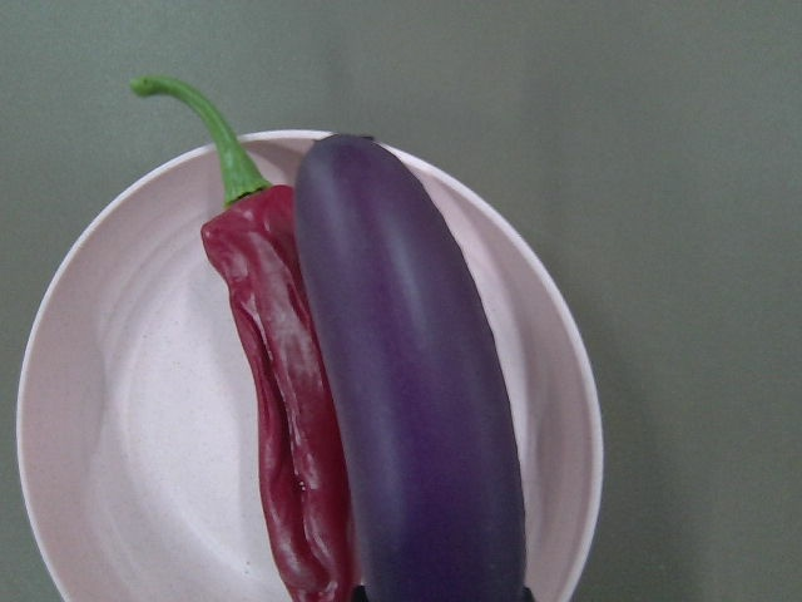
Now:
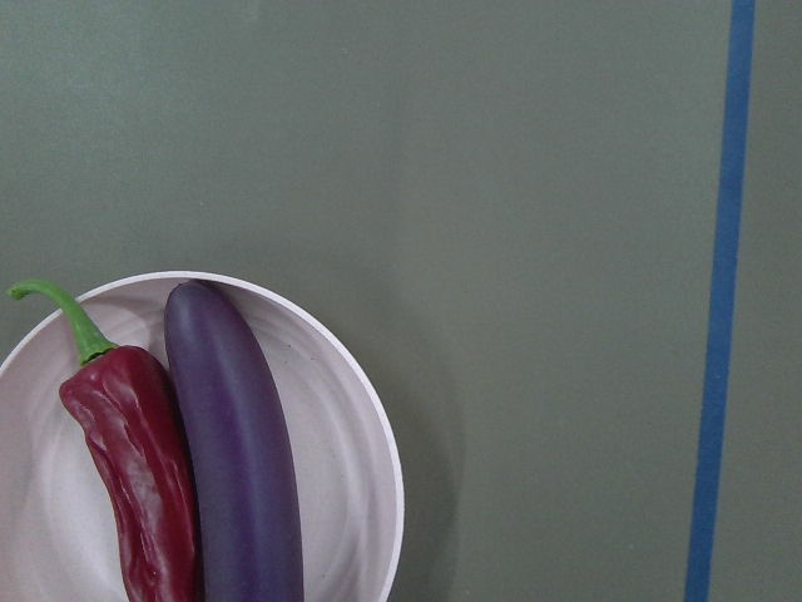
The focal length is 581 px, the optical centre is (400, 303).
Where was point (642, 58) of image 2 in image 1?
out of view
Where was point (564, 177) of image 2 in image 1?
out of view
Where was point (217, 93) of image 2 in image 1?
out of view
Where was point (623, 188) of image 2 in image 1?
out of view
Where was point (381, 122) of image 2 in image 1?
out of view
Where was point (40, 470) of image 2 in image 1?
[122, 380]
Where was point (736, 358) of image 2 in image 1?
out of view
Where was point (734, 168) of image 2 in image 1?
out of view
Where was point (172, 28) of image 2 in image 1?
out of view
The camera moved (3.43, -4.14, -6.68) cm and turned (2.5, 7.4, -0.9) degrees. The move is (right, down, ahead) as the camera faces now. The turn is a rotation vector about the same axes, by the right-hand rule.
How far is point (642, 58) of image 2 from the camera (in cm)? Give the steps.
Match in image 1: out of view, so can't triangulate
Depth by eye ≈ 26.8 cm
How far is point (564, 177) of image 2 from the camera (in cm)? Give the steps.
Match in image 1: out of view, so can't triangulate
Depth by eye ≈ 26.8 cm
